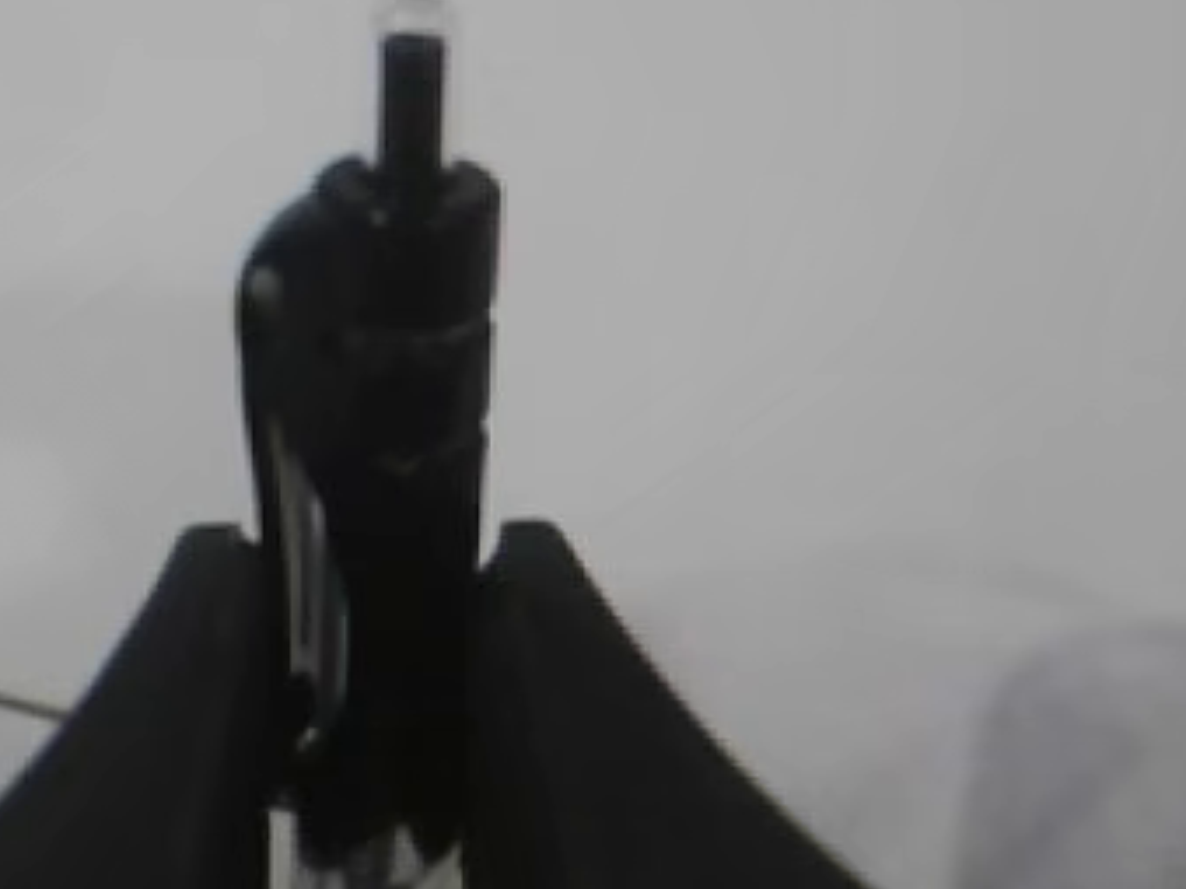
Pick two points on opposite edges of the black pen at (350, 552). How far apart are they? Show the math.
Physical span: about 1.4 cm
Endpoints: (267, 548), (481, 559)
Span in the image = sqrt((481 - 267)^2 + (559 - 548)^2) = 214 px
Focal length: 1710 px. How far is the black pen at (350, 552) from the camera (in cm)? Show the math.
Distance = focal length * physical span / span in the image = 1710 * 1.4 / 214 = 11.2 cm
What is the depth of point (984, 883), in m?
0.316
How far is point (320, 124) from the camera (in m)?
0.445
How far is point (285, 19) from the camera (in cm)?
47.0
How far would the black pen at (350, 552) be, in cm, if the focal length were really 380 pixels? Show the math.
Distance = focal length * physical span / span in the image = 380 * 1.4 / 214 = 2.5 cm
